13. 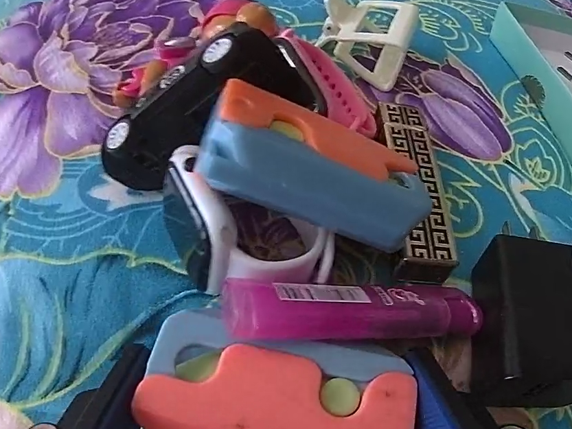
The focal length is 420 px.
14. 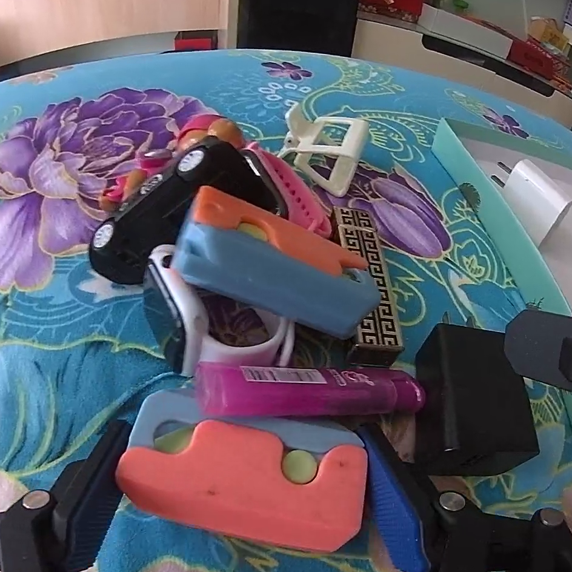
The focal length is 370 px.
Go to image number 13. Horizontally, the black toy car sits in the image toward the left.
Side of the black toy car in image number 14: left.
